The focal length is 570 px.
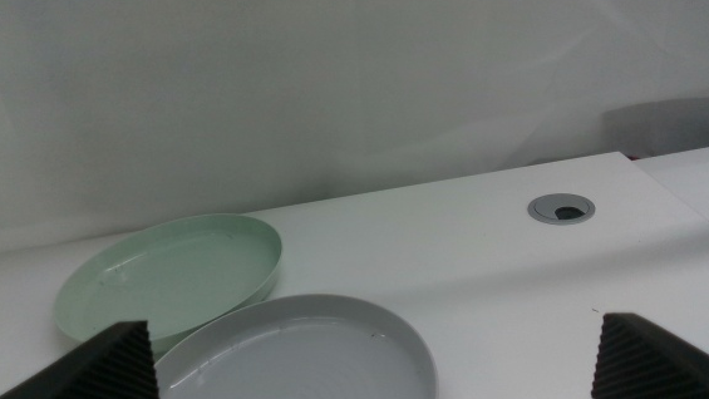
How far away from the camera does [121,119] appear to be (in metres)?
0.555

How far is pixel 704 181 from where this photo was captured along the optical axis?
56.5 cm

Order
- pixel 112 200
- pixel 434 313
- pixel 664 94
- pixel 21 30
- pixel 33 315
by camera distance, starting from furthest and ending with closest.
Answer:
pixel 664 94
pixel 112 200
pixel 21 30
pixel 33 315
pixel 434 313

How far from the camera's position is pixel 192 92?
55.7 centimetres

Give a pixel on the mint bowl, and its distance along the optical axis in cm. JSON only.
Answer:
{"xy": [168, 276], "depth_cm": 51.3}

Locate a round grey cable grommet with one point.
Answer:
(561, 208)

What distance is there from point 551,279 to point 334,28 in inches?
12.14

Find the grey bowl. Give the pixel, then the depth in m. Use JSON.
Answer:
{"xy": [306, 364], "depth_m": 0.373}

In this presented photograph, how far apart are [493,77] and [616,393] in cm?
53.1

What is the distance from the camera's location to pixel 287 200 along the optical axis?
0.626m

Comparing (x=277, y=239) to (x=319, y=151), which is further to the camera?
(x=319, y=151)

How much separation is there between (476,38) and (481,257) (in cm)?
24.4

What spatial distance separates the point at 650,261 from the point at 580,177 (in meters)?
0.166

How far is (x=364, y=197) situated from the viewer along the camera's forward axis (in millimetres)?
601

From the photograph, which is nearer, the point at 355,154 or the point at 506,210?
the point at 506,210

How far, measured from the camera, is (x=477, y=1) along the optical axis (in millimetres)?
566

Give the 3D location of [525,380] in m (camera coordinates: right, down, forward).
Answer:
(0.102, 0.108, 0.339)

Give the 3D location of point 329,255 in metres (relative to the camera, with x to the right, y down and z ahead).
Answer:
(-0.022, 0.049, 0.501)

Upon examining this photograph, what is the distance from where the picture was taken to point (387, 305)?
0.423 m

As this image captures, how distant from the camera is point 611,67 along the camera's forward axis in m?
0.626
